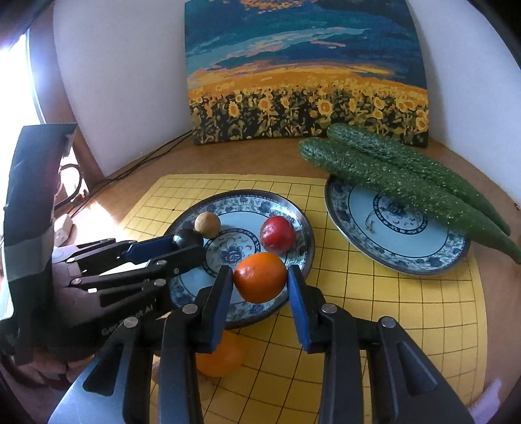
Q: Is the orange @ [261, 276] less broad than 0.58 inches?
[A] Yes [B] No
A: B
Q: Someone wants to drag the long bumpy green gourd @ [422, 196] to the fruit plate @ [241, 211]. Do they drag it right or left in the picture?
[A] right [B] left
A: B
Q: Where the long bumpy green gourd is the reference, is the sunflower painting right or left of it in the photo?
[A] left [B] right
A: A
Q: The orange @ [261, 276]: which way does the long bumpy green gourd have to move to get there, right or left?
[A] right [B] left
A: B
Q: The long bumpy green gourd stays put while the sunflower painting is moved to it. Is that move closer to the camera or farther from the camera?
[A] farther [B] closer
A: B
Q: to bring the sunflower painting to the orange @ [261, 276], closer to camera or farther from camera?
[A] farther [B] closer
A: B
